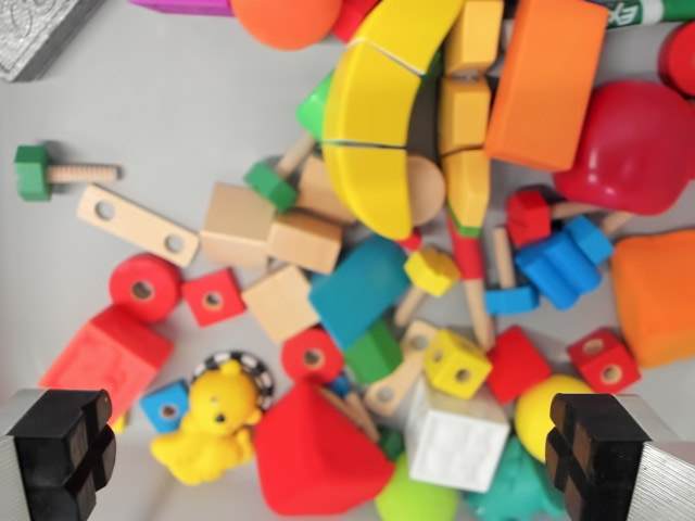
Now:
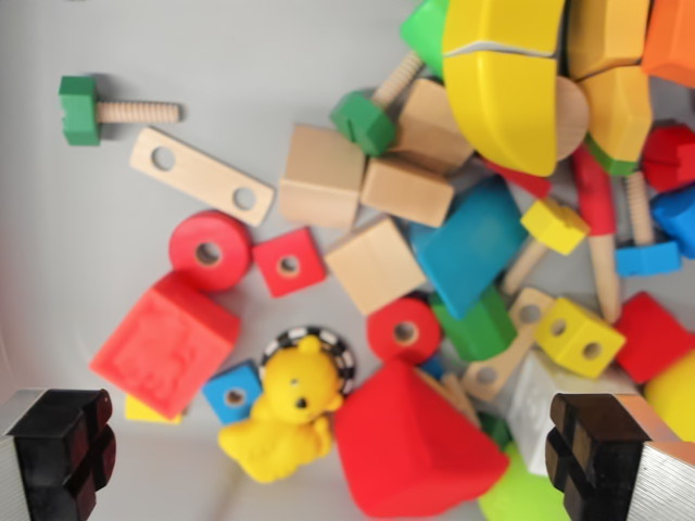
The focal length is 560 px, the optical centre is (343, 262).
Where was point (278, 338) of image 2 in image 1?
[205, 361]
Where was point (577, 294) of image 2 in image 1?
[458, 326]
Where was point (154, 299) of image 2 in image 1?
[91, 331]
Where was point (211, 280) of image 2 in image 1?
[145, 312]
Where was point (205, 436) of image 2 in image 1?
[141, 445]
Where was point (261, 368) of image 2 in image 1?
[190, 386]
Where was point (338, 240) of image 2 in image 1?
[255, 279]
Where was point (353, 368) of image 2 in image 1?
[271, 387]
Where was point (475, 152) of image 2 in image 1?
hidden
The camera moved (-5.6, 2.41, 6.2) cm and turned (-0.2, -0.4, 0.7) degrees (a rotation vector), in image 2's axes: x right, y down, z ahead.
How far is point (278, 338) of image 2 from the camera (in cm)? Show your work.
Same point in image 1: (205, 361)
Lens distortion: small
With the camera's turn undone = (205, 361) rotated by (0.2, 0.4, -0.7) degrees = (210, 360)
Disparity in x = 210 - 278 = -68 px
Pixels from centre = 210 - 343 = -133 px
Depth = (focal length · move right - pixels from centre · move ahead) / disparity = (560 · (-5.6) - (-133) · 6.2) / (-68) = (-3136 - (-824.6)) / (-68) = -2311.4 / (-68) = 34.0 cm
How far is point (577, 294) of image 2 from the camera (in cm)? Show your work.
Same point in image 1: (458, 326)
Lens distortion: small
With the camera's turn undone = (458, 326) rotated by (0.2, 0.4, -0.7) degrees = (463, 323)
Disparity in x = 463 - 577 = -114 px
Pixels from centre = 463 - 343 = 120 px
Depth = (focal length · move right - pixels from centre · move ahead) / disparity = (560 · (-5.6) - 120 · 6.2) / (-114) = (-3136 - 744) / (-114) = -3880 / (-114) = 34.0 cm
